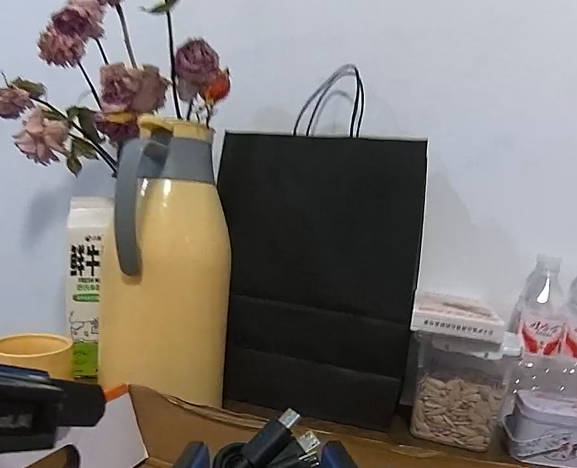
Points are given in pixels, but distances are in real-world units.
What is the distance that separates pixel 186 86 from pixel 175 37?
0.271 metres

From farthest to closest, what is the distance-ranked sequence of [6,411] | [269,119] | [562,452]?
[269,119], [562,452], [6,411]

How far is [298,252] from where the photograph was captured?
559 millimetres

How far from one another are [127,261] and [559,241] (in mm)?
518

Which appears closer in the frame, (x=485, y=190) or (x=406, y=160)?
(x=406, y=160)

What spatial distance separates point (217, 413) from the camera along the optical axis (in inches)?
13.95

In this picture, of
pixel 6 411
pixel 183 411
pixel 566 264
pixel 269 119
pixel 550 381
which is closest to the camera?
pixel 6 411

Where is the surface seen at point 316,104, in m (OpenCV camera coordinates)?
(0.040, -0.183, 0.660)

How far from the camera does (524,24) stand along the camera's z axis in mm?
577

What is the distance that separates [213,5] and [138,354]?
562 mm

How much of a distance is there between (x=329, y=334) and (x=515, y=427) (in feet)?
0.780

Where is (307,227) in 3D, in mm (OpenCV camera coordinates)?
(22, -8, 558)

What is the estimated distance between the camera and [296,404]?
1.768 ft

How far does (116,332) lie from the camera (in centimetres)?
44.9

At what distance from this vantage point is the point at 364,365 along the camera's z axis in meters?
0.516

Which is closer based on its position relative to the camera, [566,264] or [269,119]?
[566,264]

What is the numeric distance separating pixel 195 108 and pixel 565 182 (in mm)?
469

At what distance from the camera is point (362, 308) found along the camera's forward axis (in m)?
0.524

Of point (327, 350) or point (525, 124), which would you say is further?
point (525, 124)

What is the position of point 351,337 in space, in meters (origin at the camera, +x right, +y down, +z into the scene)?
(0.071, 0.114, 0.523)

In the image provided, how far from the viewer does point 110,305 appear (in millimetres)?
454

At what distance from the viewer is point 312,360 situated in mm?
537

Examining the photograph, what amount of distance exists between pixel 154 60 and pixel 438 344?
24.14 inches
